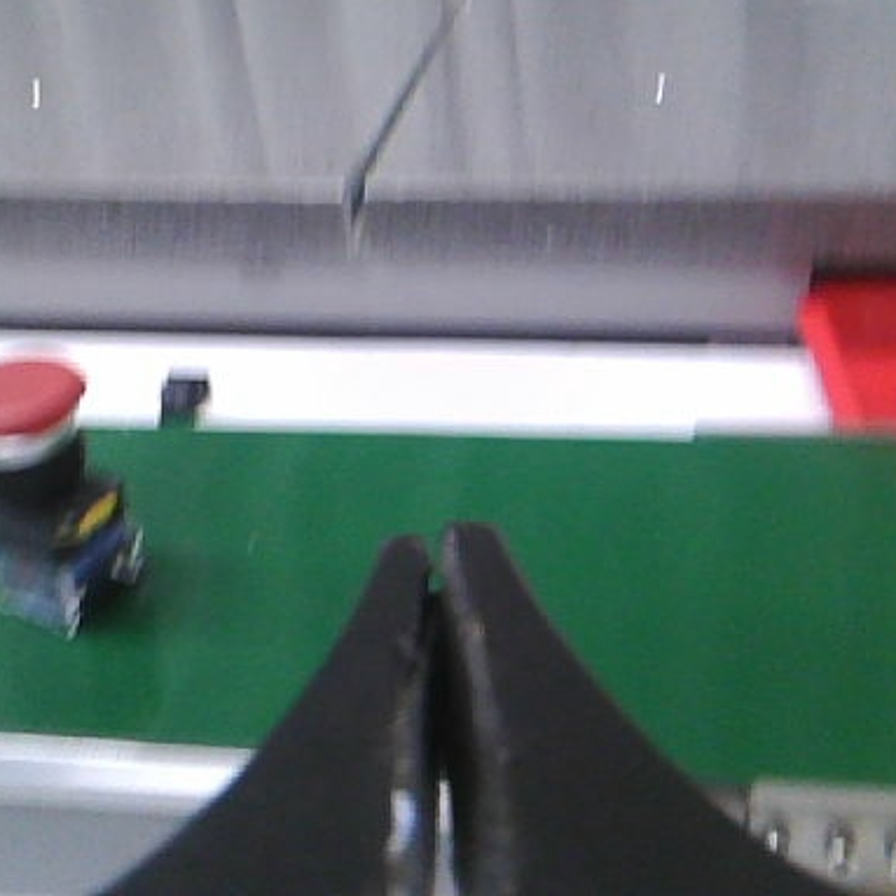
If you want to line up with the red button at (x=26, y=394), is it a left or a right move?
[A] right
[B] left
B
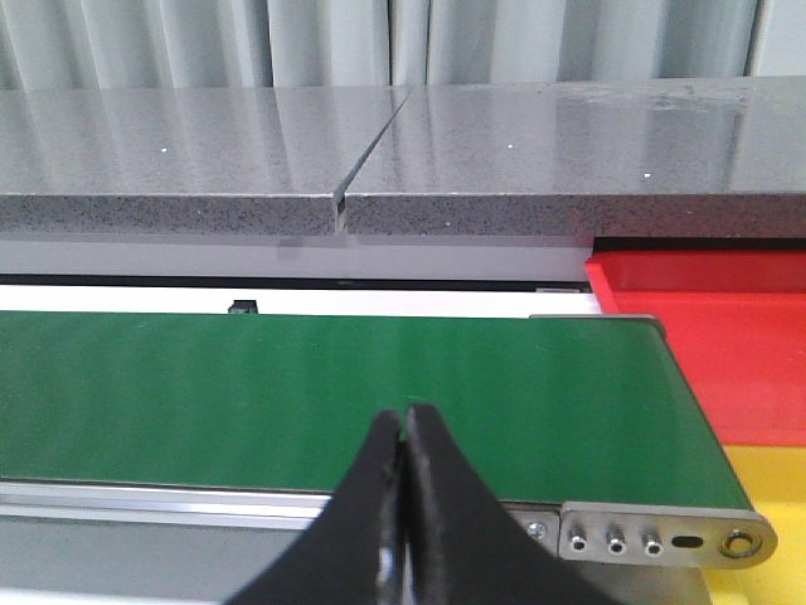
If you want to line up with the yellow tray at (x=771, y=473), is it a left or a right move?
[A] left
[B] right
B
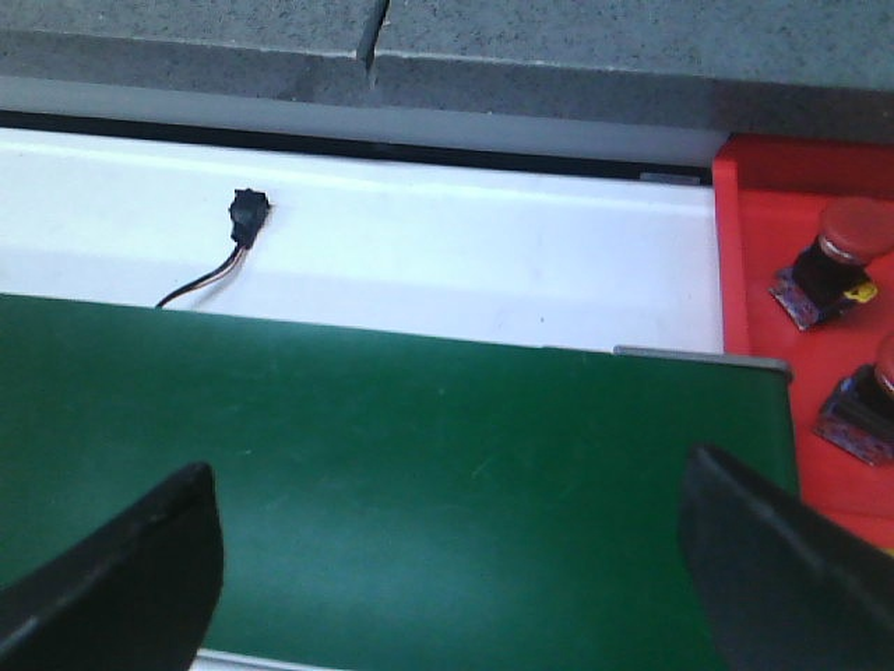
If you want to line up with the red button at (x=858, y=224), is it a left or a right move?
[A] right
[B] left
A
